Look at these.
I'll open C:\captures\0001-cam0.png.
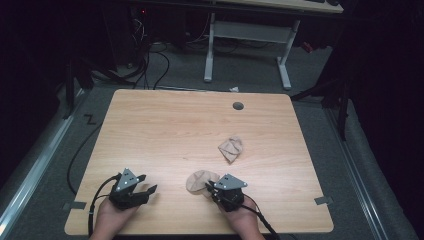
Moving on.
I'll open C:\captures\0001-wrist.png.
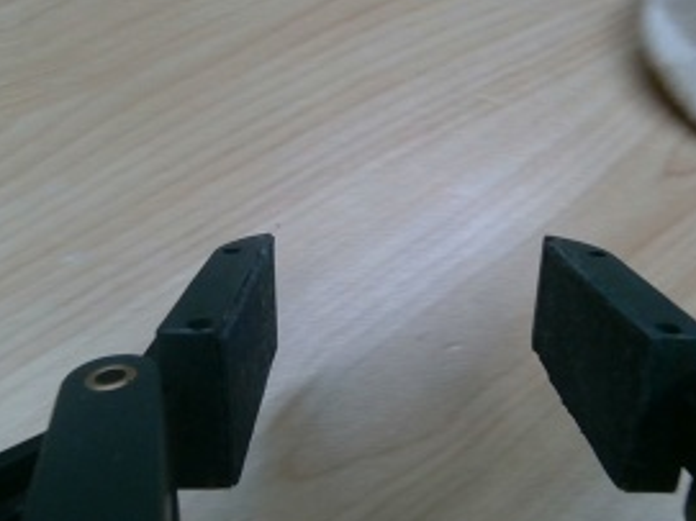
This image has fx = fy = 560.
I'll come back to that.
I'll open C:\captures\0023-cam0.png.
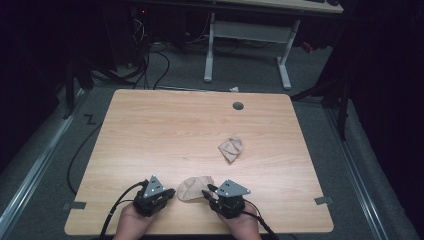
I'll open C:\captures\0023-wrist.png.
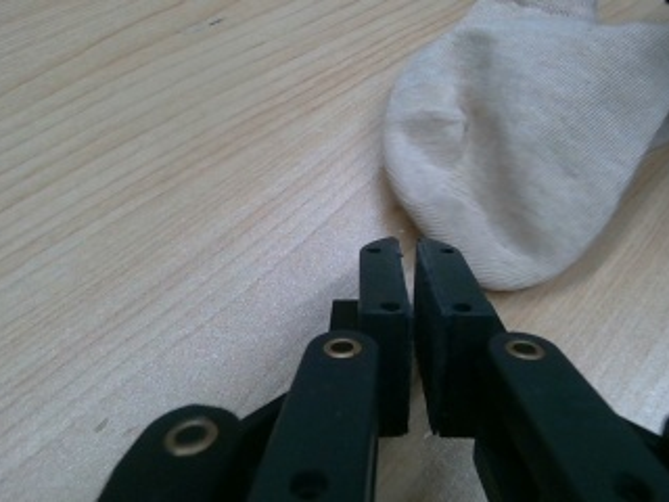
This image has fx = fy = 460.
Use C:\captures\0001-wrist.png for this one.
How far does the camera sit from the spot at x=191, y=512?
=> 109 mm
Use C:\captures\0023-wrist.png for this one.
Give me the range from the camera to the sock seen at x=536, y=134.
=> 117 mm
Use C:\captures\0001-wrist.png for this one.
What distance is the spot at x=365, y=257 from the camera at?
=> 141 mm
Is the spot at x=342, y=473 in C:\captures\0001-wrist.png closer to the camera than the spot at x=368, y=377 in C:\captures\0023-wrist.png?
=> No
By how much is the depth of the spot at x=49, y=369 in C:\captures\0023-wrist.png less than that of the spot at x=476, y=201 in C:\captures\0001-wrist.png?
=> 42 mm
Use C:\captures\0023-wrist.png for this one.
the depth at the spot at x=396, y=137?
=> 123 mm
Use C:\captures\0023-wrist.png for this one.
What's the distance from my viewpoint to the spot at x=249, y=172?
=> 139 mm
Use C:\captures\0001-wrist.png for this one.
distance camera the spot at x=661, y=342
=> 67 mm
